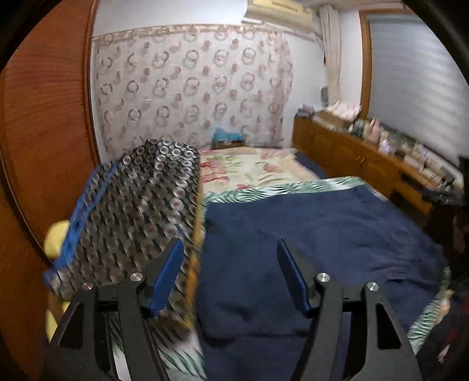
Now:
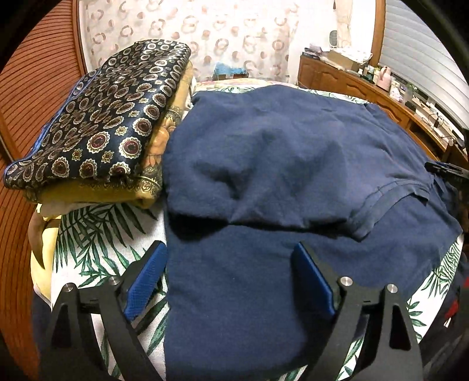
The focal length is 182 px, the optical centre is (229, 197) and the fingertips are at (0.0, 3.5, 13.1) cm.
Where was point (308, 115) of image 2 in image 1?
[304, 226]
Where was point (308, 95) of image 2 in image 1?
[304, 199]
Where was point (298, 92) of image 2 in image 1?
[295, 198]
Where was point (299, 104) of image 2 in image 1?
[296, 215]
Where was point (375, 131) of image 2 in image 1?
[360, 229]
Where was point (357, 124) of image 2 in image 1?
[345, 226]
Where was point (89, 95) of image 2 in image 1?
[113, 211]
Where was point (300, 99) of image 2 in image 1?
[297, 207]
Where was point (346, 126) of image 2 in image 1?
[336, 232]
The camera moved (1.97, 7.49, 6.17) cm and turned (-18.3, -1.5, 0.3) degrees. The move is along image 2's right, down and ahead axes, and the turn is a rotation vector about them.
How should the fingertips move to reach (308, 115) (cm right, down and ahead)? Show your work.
In image 1: (304, 226)
Lens distortion: too large to triangulate
Depth by eye ≈ 20.1 cm
Right of the camera ≈ 10.2 cm
Down from the camera ≈ -10.5 cm
From the fingertips = (right, down, depth) - fingertips = (10.2, -10.5, 20.1) - (0.0, 3.5, 13.1) = (10.2, -14.0, 7.0) cm
If I closed now, would that point be between the fingertips? no
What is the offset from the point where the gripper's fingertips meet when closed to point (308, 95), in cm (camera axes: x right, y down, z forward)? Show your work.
In image 1: (304, 199)
Lens distortion: too large to triangulate
Depth by eye ≈ 24.6 cm
Right of the camera ≈ 13.1 cm
Down from the camera ≈ -16.8 cm
From the fingertips = (right, down, depth) - fingertips = (13.1, -16.8, 24.6) - (0.0, 3.5, 13.1) = (13.1, -20.3, 11.5) cm
If I closed now, would that point be between the fingertips? no
